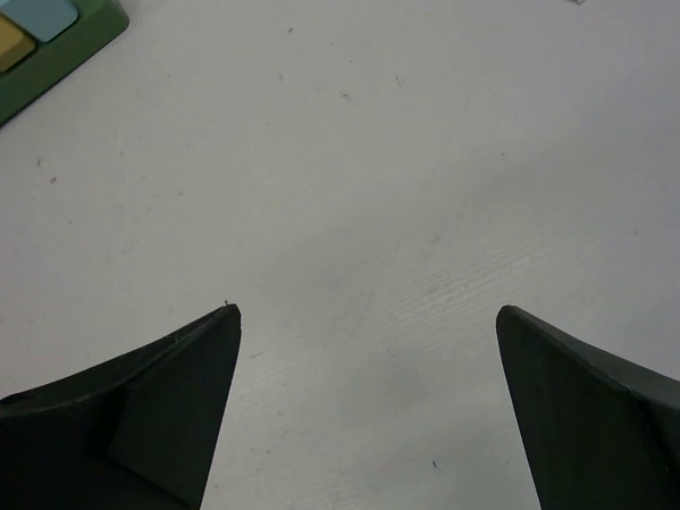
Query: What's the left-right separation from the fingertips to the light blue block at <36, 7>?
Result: Left: 26.5 cm.
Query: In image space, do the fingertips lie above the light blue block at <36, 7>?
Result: Nope.
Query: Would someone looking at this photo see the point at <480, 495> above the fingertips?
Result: Nope.
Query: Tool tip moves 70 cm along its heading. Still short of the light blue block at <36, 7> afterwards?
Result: Nope.
